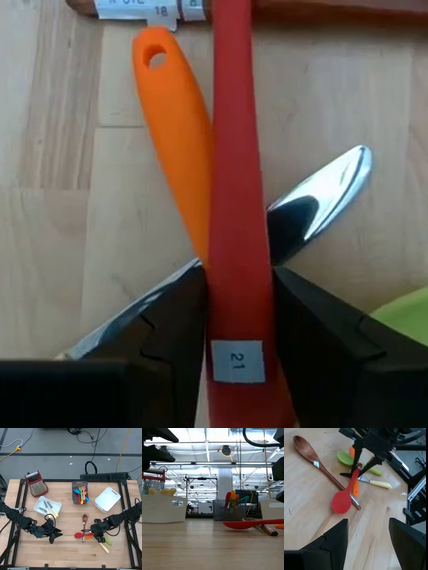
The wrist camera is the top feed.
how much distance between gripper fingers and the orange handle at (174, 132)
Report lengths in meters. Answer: 0.05 meters
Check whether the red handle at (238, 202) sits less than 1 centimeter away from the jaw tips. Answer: nope
